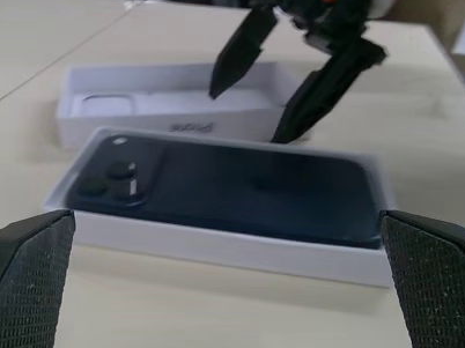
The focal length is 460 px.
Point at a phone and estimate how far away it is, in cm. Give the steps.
Position in the image: (119, 171)
Endpoints: (83, 166), (380, 205)
Apparent size = sqrt((380 - 83)**2 + (205 - 166)**2) = 300 px
True size ~ 15.7 cm
Depth = focal length * true size / apparent size = 460 * 15.7 / 300 = 24.1 cm
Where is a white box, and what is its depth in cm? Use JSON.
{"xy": [317, 264], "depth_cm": 20.9}
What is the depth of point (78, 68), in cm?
36.8
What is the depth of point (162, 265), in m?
0.217
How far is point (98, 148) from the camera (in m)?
0.264
